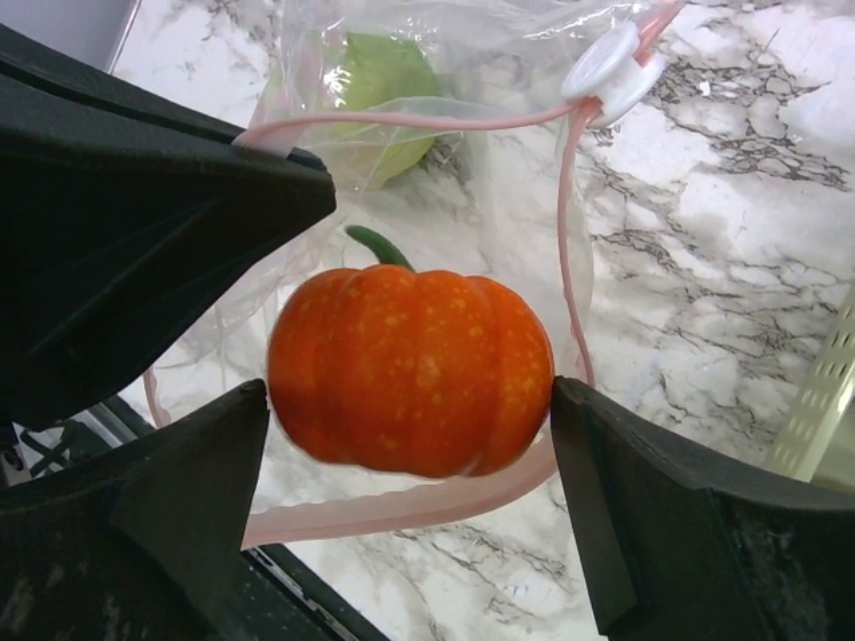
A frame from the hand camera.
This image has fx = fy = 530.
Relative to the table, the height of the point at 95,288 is 255 millimetres.
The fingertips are 188 millimetres off the table.
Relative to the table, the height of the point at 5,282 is 266 millimetres.
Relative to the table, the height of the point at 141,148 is 259 millimetres.
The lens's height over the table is 325 millimetres.
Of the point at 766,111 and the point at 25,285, the point at 25,285 is higher.
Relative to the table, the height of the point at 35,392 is 259 millimetres.
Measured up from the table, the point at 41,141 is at 276 millimetres.
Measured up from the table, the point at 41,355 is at 260 millimetres.
